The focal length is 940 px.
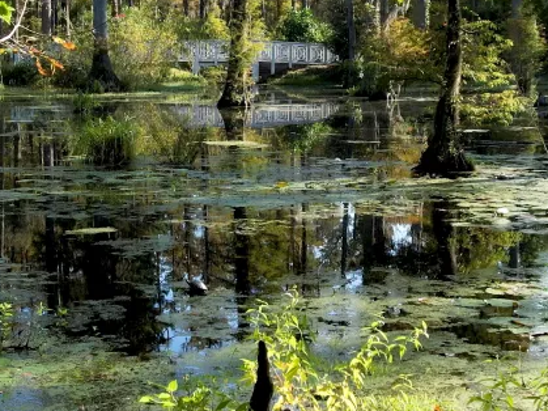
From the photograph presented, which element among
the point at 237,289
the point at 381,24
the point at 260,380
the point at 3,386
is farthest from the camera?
the point at 381,24

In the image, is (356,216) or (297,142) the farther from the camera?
(297,142)

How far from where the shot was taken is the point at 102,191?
1182 centimetres

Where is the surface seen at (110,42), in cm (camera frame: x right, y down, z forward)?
(-625, -623, 3579)

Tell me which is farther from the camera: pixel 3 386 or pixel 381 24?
pixel 381 24

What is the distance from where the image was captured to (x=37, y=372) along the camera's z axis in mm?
5144

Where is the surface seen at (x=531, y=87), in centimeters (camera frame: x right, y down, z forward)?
(737, -339, 2695)

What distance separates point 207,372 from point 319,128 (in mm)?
16346

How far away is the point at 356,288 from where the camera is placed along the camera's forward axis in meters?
7.16

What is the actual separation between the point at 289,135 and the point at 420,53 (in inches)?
242

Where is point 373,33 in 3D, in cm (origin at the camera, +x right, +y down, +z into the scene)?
(338, -585, 3195)

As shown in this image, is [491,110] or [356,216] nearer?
[356,216]

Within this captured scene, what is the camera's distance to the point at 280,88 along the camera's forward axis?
4314 centimetres

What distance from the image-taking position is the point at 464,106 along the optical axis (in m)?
12.8

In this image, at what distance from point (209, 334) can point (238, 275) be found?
167cm

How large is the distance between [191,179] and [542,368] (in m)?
8.05

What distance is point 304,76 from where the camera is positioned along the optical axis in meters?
45.6

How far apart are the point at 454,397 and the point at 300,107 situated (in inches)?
974

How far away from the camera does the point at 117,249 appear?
8427mm

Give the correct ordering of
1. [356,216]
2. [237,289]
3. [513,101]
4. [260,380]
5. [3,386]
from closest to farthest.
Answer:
[260,380] < [3,386] < [237,289] < [356,216] < [513,101]

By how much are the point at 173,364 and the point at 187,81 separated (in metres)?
37.6

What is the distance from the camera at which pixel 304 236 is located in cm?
912

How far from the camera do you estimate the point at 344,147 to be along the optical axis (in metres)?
17.3
